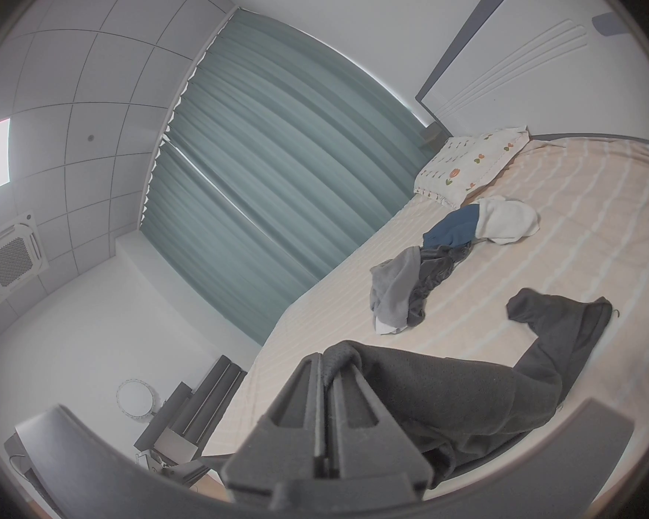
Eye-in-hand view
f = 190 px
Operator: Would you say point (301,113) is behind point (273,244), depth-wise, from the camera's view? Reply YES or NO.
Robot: NO.
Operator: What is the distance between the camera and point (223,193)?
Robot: Its depth is about 1.80 m.
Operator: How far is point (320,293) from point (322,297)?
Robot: I get 0.08 m.
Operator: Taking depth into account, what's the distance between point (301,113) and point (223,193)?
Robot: Estimated: 1.11 m.
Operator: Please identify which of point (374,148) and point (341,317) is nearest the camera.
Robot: Point (341,317), I think.
